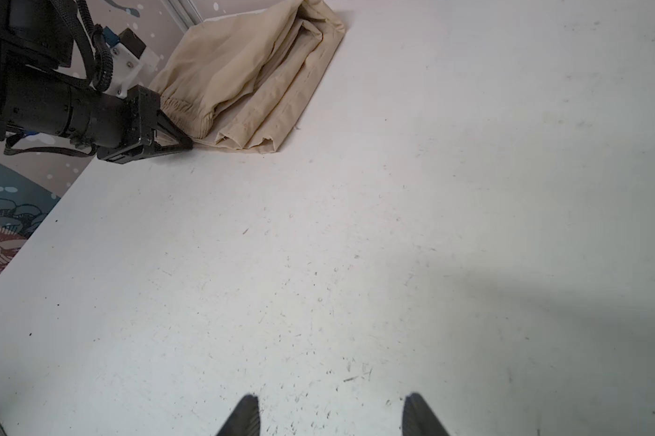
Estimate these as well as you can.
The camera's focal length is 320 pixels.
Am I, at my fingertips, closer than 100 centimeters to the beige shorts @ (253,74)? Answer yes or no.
yes
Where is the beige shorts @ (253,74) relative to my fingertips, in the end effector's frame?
left by 10.4 centimeters / up by 6.8 centimeters / forward by 42.4 centimeters
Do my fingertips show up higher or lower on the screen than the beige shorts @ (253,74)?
lower
